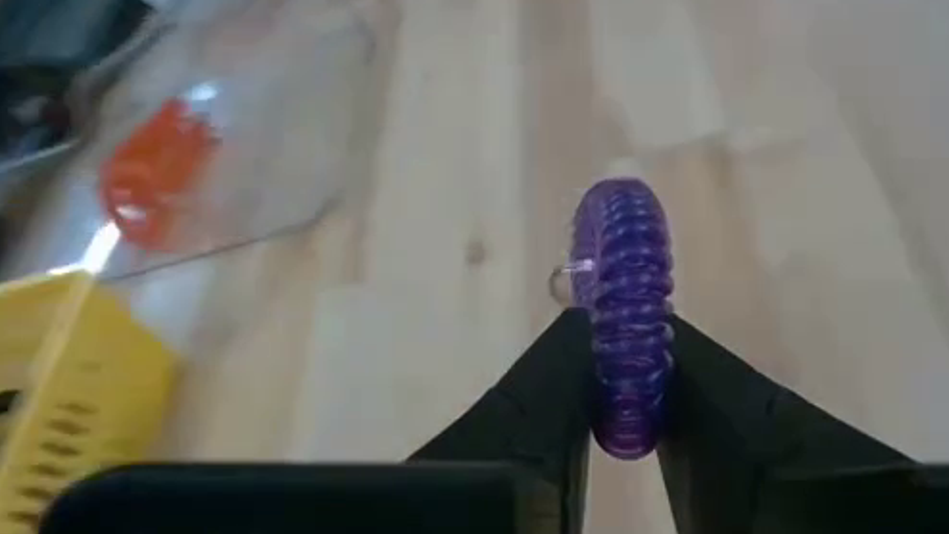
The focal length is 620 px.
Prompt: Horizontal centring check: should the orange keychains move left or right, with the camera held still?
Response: Right.

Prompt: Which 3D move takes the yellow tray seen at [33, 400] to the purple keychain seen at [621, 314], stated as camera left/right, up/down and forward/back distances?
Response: Right 17.8 cm / up 4.2 cm / back 11.1 cm.

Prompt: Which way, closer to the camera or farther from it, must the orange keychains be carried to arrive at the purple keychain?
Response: Closer.

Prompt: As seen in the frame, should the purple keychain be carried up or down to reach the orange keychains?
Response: Up.

